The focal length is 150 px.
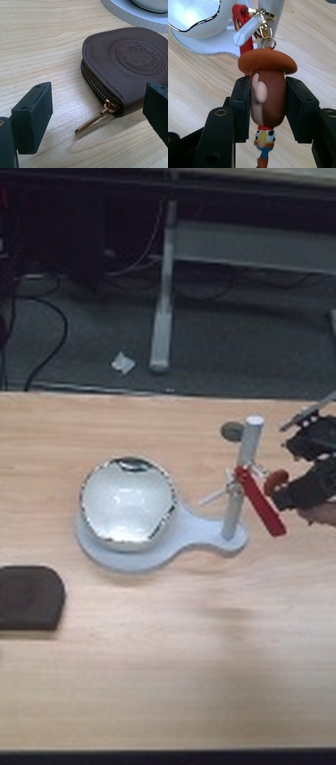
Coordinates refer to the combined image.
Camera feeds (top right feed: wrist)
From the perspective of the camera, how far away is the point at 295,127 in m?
0.083

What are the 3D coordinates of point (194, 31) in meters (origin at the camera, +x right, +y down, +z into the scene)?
(-0.087, -0.079, 0.232)

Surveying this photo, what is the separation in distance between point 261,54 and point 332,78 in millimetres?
260

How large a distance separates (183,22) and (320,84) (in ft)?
0.937

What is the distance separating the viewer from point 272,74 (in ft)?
0.314

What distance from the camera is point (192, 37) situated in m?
0.253

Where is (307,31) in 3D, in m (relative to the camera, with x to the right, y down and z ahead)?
(0.116, -0.108, 0.312)

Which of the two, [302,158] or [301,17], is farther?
[301,17]

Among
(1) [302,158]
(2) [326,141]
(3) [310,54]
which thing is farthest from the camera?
(3) [310,54]

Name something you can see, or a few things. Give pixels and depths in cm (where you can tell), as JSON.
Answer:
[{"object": "shiny silver-rimmed bowl", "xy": [187, 13], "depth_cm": 29.2}, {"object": "cowboy figure keychain", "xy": [266, 94], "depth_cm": 8.9}, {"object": "white peg", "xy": [247, 31]}]

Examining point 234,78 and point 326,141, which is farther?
point 234,78

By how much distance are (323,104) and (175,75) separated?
0.294 metres

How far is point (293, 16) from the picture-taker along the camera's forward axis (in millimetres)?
315

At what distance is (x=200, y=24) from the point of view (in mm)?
219

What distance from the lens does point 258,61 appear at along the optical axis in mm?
94

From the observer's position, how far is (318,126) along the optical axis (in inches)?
2.81

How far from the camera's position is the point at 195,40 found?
0.294 m
